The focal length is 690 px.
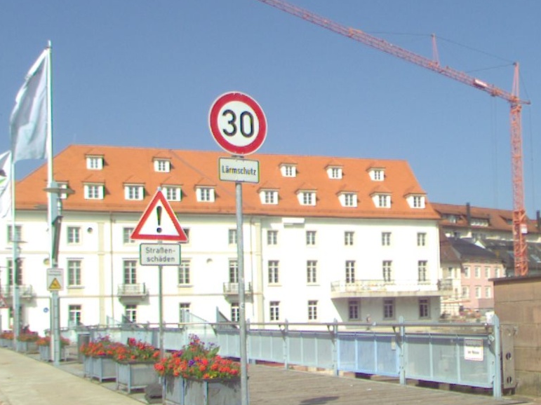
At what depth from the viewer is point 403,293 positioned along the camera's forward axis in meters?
62.6

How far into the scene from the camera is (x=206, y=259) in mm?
61377

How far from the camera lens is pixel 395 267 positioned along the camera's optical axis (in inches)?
2586

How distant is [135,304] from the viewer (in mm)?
62341

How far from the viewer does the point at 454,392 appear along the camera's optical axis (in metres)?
9.84

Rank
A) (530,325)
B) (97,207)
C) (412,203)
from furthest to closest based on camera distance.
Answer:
(412,203) → (97,207) → (530,325)

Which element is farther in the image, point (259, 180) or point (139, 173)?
point (139, 173)

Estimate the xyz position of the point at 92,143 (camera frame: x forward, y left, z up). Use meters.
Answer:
(68.13, 16.63, 5.18)

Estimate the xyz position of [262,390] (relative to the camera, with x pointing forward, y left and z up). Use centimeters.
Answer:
(1076, 13, -287)

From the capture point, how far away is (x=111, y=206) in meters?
60.0

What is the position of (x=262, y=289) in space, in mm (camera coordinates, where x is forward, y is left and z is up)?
(62412, 611, -7537)

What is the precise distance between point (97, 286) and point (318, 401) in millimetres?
51996

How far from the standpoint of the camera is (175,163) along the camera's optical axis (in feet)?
222

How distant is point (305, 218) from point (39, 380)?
51342 mm

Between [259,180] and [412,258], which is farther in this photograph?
[412,258]

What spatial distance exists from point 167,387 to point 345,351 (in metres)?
4.77

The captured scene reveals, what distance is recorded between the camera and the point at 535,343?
903 centimetres

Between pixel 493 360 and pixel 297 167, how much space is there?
204 feet

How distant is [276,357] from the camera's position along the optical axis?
1569cm

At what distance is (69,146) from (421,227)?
3419cm

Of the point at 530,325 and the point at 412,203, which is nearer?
the point at 530,325

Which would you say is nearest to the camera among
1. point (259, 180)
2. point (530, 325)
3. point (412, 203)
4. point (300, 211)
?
point (259, 180)

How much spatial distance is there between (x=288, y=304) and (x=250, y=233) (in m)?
7.11
